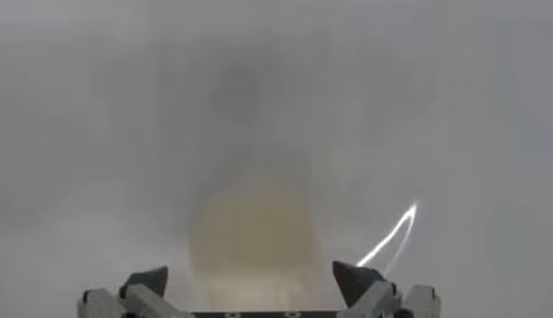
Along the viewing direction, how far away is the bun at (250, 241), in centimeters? It's about 25.6 cm away.
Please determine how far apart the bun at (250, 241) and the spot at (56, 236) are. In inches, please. Just about 4.4 in.
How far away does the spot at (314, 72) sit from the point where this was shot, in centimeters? Its depth is about 26.9 cm.
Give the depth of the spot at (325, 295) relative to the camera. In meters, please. 0.275 m from the camera.
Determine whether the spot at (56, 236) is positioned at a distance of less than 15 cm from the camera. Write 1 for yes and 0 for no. 0
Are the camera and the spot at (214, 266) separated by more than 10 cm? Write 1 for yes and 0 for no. 1
